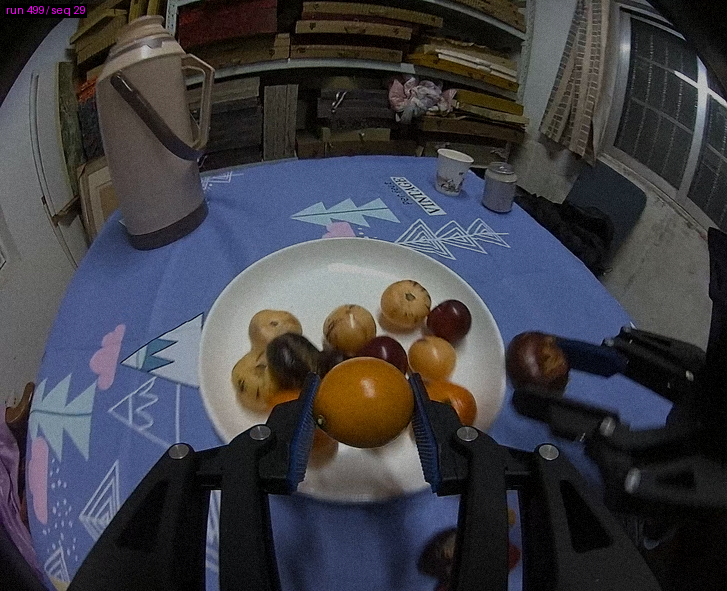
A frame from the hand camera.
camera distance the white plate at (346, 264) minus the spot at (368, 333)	3.3 inches
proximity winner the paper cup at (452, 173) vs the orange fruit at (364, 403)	The orange fruit
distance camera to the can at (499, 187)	17.5 inches
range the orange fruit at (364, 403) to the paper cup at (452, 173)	20.2 inches
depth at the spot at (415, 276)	11.7 inches
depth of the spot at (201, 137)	12.6 inches
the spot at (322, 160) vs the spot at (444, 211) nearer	The spot at (444, 211)
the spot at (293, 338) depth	7.0 inches
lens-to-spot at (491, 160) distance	53.8 inches
